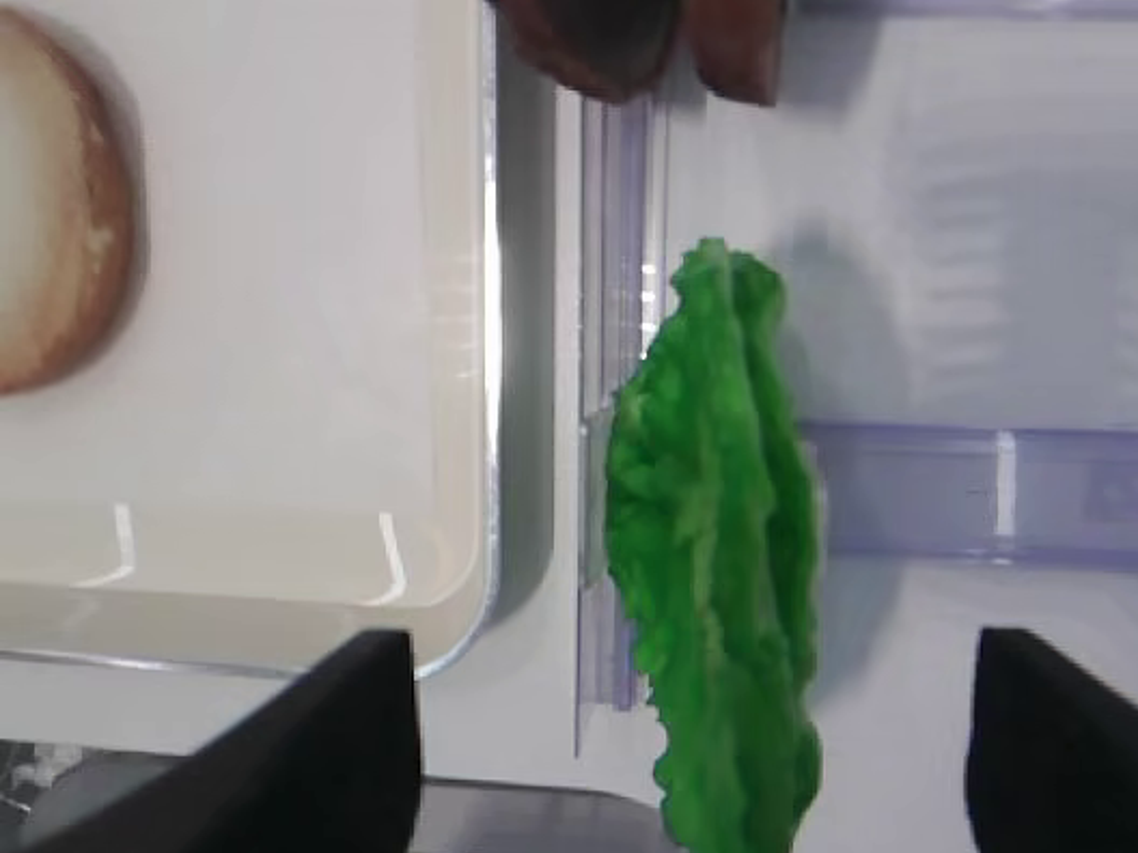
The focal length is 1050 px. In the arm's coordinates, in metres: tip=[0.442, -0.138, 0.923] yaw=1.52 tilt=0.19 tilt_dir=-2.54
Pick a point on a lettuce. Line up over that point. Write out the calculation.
Lettuce: pixel (712, 530)
Spot straight below the gripper: (707, 640)
Error right in the image ~ 0.000 m
Error up in the image ~ 0.014 m
Image right, in the arm's axes = (cos(yaw), sin(yaw)) = (cos(1.52), sin(1.52)) = (0.051, 0.999)
Image up, in the arm's axes = (-sin(yaw), cos(yaw)) = (-0.999, 0.051)
Move = error right * image right + error up * image up = 0.000 * (0.051, 0.999) + 0.014 * (-0.999, 0.051) = (-0.014, 0.001) m
New position = tip + move = (0.442, -0.138) + (-0.014, 0.001) = (0.428, -0.137) m
Distance to move = sqrt((-0.014)**2 + 0.001**2) = 0.014 m
Lined up before the move (within 0.02 m)? 0.014 < 0.02, so yes
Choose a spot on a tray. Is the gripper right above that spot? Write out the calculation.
Tray: pixel (261, 483)
Spot straight below the gripper: (707, 640)
Error right in the image ~ -0.127 m
Error up in the image ~ -0.010 m (as if seen from straight overhead; perspective puts the point's pixel above the landing spot)
Image right, in the arm's axes = (cos(yaw), sin(yaw)) = (cos(1.52), sin(1.52)) = (0.051, 0.999)
Image up, in the arm's axes = (-sin(yaw), cos(yaw)) = (-0.999, 0.051)
Move = error right * image right + error up * image up = -0.127 * (0.051, 0.999) + (-0.010) * (-0.999, 0.051) = (0.004, -0.127) m
New position = tip + move = (0.442, -0.138) + (0.004, -0.127) = (0.446, -0.265) m
Distance to move = sqrt(0.004**2 + (-0.127)**2) = 0.127 m
Lined up (within 0.02 m)? 0.127 >= 0.02, so no
